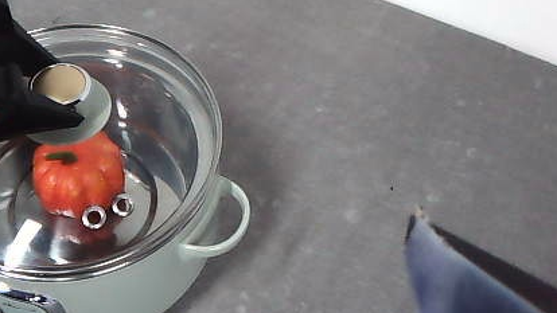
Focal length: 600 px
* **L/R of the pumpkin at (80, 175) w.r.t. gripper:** left
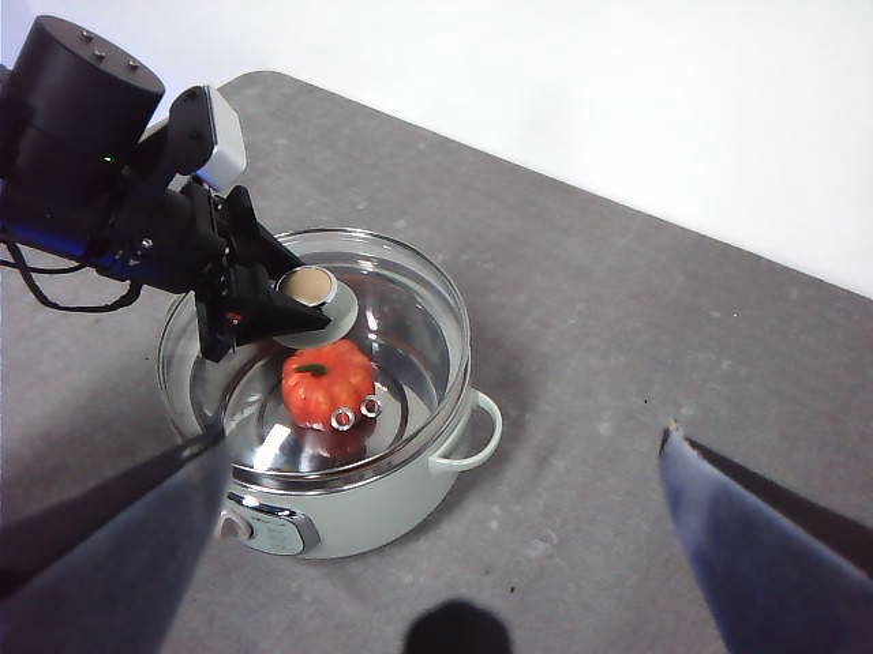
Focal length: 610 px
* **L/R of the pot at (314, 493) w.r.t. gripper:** left
